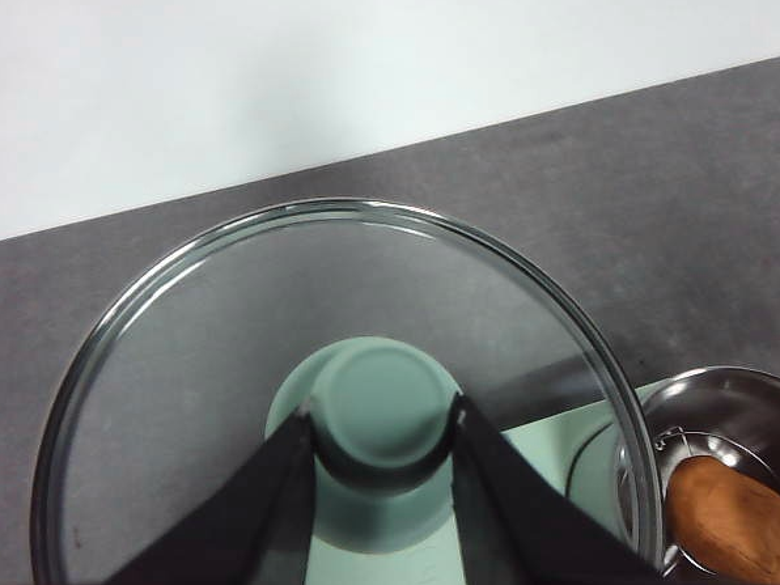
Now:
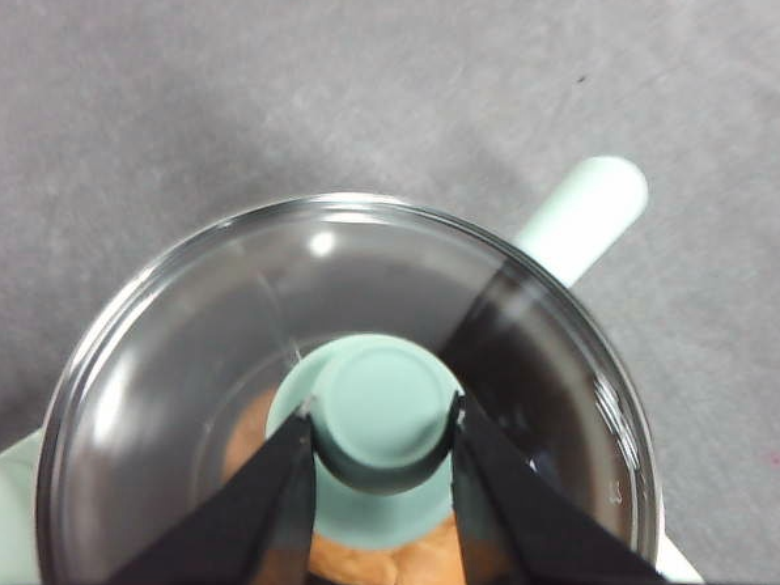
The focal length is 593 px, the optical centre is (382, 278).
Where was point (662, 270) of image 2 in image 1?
out of view
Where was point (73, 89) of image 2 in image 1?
[492, 218]
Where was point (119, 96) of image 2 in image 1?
[521, 229]
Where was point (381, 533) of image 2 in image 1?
moved
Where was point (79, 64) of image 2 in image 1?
[496, 202]
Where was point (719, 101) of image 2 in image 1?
out of view
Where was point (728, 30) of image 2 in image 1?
out of view
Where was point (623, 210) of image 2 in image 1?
out of view
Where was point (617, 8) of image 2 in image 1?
out of view
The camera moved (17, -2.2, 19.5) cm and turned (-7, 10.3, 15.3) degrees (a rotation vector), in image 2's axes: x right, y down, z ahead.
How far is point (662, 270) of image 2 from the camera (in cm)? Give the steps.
In image 1: out of view, so can't triangulate
Estimated depth ≈ 35.4 cm
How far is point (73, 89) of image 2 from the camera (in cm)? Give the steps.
In image 1: (492, 218)
Lens distortion: small
Without the rotation = (492, 218) rotated by (7, -10.3, -15.3) degrees = (357, 132)
Parallax in x = 357 − 73 = 284 px
Pixels from centre = 357 − 382 = -25 px
Depth = (focal length × move right − pixels from centre × move ahead) ÷ parallax = (593 × 17 − (-25) × 19.5) ÷ 284 = (10081 − (-487.5)) ÷ 284 = 10568.5 ÷ 284 = 37.2 cm
